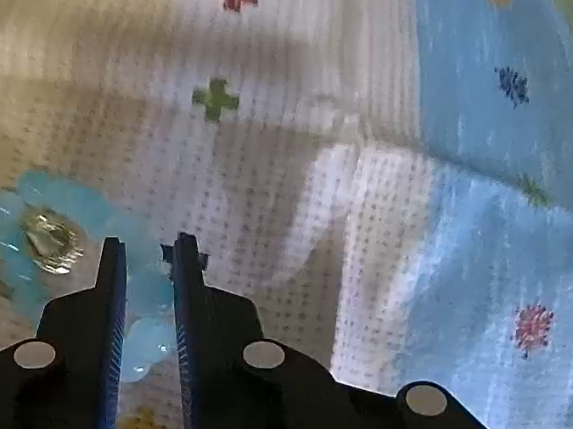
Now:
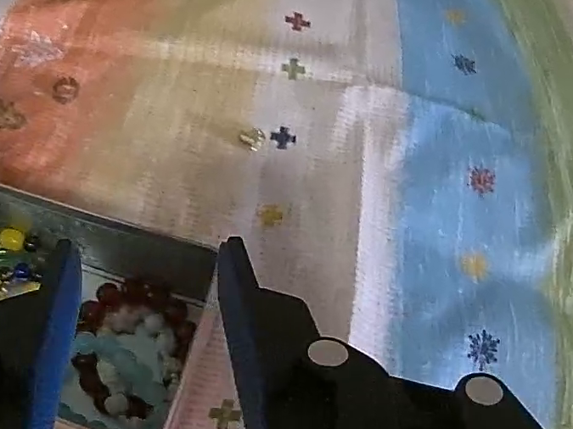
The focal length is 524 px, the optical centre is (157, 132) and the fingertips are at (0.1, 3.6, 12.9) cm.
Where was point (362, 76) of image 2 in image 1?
[352, 120]
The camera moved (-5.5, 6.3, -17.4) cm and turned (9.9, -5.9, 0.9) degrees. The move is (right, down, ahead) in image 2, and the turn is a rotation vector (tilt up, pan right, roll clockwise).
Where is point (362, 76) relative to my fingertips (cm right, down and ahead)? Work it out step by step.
Match in image 1: (352, 120)
Lens distortion: significant, but it mostly cancels in the depth
Corrected for the turn = (352, 120) rotated by (-9.9, 5.9, -0.9) degrees = (419, 209)
Parallax in y = 209 − 76 = 133 px
Pixels from centre = 209 − 132 = 77 px
Depth = (focal length × move down − pixels from centre × move ahead) ÷ parallax = (524 × 6.3 − 77 × (-17.4)) ÷ 133 = (3301.2 − (-1339.8)) ÷ 133 = 4641 ÷ 133 = 34.9 cm
Right of the camera ≈ 14.5 cm
Down from the camera ≈ -4.0 cm
Offset = (right, down, depth) − fingertips = (14.5, -4.0, 34.9) − (0.1, 3.6, 12.9) = (14.4, -7.6, 22.0) cm
If I closed now, would that point be between the fingertips? no
